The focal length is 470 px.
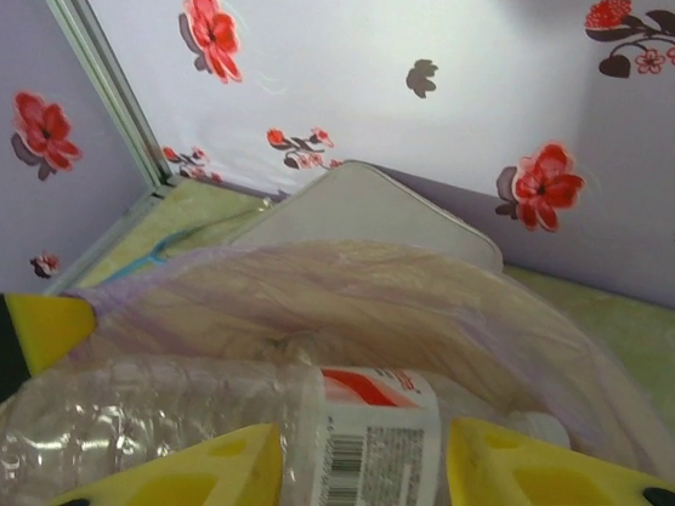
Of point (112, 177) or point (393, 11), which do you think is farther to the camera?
point (112, 177)

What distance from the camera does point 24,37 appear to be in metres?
0.602

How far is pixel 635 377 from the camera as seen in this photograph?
1.531 ft

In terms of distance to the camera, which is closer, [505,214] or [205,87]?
[505,214]

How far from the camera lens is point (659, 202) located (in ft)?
1.477

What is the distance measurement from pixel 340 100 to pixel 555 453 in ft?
1.716

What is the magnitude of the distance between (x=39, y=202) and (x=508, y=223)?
0.634 m

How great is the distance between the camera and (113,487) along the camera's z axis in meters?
0.068

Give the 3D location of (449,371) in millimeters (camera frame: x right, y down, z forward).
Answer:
(58, 62, 242)

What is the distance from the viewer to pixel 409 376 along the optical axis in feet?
0.655

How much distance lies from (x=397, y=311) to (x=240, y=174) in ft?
1.807

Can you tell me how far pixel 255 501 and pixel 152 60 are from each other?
692mm

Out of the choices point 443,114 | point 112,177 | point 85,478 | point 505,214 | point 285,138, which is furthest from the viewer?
point 112,177

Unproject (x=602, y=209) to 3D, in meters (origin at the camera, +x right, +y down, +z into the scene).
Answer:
(0.280, -0.046, 0.486)

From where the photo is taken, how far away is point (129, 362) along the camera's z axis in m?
0.189

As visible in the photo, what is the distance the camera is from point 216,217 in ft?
2.326

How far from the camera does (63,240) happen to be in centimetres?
72.1

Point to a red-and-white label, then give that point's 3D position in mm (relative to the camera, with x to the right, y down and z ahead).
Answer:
[383,435], at (17, 68, 174)
